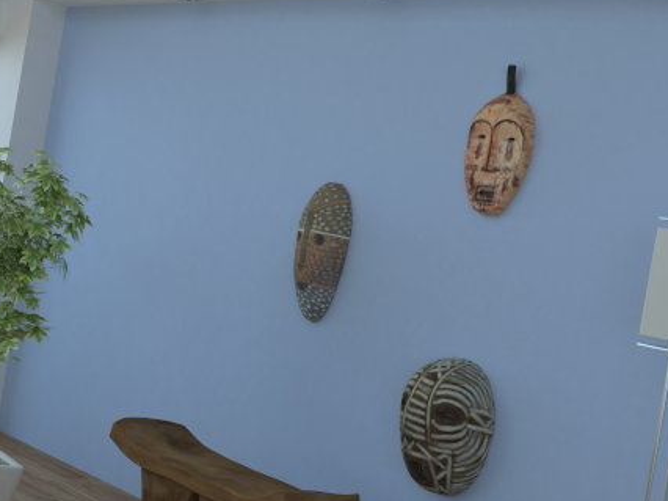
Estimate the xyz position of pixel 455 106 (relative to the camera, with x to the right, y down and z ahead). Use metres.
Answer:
(0.42, -0.51, 4.95)

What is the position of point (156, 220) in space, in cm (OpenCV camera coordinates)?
(-80, -13, 621)

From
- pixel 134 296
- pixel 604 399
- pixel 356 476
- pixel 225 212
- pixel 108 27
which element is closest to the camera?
pixel 604 399

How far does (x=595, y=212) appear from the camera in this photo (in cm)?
447

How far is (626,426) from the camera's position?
4292mm

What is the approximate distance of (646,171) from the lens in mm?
4346

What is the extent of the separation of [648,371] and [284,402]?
1634 mm

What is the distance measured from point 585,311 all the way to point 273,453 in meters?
1.54

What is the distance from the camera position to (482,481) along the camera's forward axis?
467cm

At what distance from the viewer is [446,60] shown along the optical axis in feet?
16.4

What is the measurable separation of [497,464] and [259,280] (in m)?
1.42

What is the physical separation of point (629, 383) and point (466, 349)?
2.14 ft

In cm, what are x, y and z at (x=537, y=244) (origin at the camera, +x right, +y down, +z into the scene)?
(65, -2, 462)

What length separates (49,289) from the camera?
6.81 m

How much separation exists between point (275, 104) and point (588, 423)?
1.99m

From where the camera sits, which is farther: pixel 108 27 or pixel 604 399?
pixel 108 27

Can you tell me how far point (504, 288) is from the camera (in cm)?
470

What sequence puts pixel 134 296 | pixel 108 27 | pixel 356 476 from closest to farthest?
pixel 356 476 < pixel 134 296 < pixel 108 27

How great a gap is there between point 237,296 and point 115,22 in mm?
1726

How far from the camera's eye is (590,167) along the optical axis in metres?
4.50

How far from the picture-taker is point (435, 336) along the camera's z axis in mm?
4897

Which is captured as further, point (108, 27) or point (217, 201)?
point (108, 27)
